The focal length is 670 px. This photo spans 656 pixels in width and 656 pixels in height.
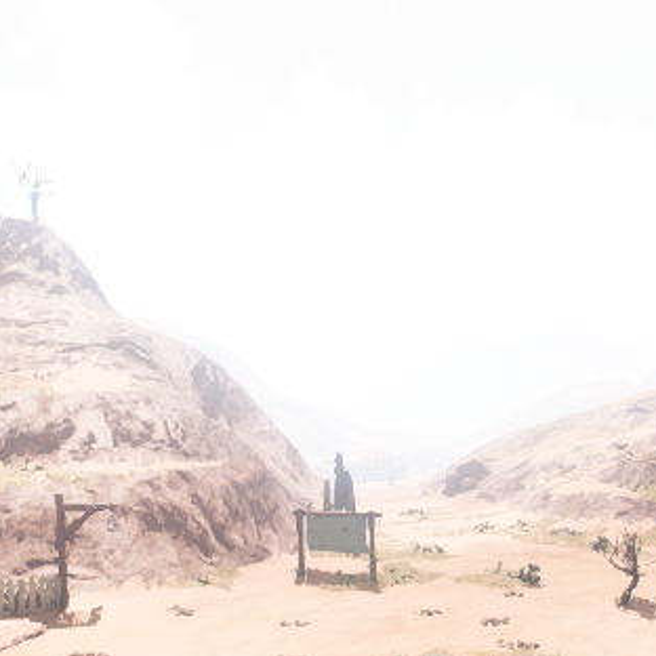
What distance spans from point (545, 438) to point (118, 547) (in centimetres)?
4305

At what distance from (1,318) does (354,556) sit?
25296mm

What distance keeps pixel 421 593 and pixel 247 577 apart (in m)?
6.30

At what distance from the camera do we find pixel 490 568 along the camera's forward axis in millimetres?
21377

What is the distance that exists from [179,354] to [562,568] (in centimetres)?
3153

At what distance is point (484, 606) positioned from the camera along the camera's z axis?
15982 mm

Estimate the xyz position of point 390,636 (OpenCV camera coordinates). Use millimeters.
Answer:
(1353, 6773, 13642)

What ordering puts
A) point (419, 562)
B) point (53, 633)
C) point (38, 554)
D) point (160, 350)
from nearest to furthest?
1. point (53, 633)
2. point (38, 554)
3. point (419, 562)
4. point (160, 350)

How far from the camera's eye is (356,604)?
16.9 metres

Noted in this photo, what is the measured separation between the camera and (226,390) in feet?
157

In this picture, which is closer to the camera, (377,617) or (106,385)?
(377,617)

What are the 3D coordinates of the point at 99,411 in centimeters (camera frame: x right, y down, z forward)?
(-886, 349, 2635)

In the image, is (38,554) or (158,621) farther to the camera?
(38,554)

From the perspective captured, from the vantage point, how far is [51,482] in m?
21.3

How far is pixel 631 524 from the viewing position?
1083 inches

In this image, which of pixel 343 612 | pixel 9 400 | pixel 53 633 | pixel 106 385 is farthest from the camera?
pixel 106 385

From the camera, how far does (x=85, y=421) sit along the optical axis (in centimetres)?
2565

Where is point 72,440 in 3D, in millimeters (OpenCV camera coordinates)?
(-9409, 4379, 24809)

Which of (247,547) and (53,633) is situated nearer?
(53,633)

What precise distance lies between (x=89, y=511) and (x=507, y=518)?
2585 centimetres

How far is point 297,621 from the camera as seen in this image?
1486cm

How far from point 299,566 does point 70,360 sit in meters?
17.3

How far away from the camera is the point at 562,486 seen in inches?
1483
